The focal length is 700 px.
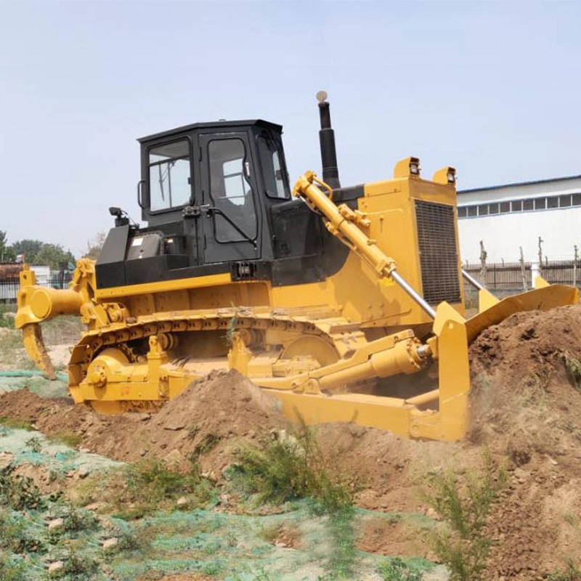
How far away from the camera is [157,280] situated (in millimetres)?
7883

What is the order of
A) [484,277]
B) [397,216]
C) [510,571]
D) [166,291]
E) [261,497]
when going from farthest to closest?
[484,277], [166,291], [397,216], [261,497], [510,571]

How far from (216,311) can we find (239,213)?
1152mm

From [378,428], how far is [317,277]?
2049 mm

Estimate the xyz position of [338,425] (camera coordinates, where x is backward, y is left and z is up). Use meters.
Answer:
(-5.84, -0.40, -1.12)

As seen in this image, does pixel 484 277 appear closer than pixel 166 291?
No

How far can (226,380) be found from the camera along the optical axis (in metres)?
6.51

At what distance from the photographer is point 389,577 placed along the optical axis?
11.9ft

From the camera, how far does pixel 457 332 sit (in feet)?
17.6

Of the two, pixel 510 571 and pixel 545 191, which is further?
pixel 545 191

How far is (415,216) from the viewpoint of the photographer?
674 cm

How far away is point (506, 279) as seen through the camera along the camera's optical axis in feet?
85.3

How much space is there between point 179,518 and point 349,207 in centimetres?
356

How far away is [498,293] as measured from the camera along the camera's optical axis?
20.7 metres

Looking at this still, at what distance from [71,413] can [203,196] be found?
284 cm

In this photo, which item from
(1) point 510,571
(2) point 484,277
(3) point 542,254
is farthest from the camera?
(3) point 542,254

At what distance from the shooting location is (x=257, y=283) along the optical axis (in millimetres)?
7594

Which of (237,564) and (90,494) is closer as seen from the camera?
(237,564)

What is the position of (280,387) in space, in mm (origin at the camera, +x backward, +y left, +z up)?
(-6523, 91, -903)

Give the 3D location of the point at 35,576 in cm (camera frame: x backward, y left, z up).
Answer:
(-378, 137, -154)

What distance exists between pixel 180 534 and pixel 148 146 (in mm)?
4918

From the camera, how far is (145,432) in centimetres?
662

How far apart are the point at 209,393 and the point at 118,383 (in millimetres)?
1935
